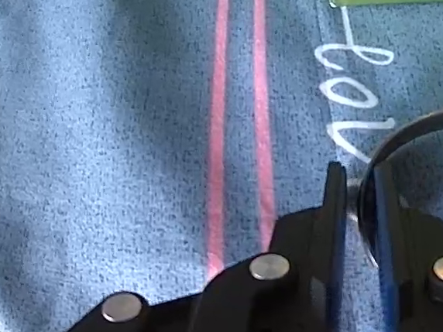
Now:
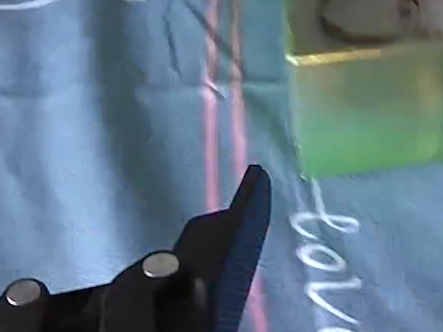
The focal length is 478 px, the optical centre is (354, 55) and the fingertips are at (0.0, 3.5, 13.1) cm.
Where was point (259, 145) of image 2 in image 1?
out of view
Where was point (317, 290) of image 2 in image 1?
[341, 130]
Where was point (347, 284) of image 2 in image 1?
[377, 124]
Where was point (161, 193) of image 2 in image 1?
[162, 21]
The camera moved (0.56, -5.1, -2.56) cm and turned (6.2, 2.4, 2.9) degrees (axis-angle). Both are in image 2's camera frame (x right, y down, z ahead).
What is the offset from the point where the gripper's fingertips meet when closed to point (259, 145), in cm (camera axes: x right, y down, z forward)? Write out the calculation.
In image 1: out of view, so can't triangulate
Estimated depth ≈ 21.3 cm
Right of the camera ≈ -4.4 cm
Down from the camera ≈ 4.1 cm
From the fingertips = (right, down, depth) - fingertips = (-4.4, 4.1, 21.3) - (0.0, 3.5, 13.1) = (-4.4, 0.6, 8.2) cm
Between the fingers? no
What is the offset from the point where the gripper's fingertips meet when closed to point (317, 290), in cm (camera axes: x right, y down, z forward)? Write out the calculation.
In image 1: (341, 130)
Lens distortion: too large to triangulate
Estimated depth ≈ 16.5 cm
Right of the camera ≈ -1.4 cm
Down from the camera ≈ 8.9 cm
From the fingertips = (right, down, depth) - fingertips = (-1.4, 8.9, 16.5) - (0.0, 3.5, 13.1) = (-1.4, 5.4, 3.4) cm
Between the fingers? no
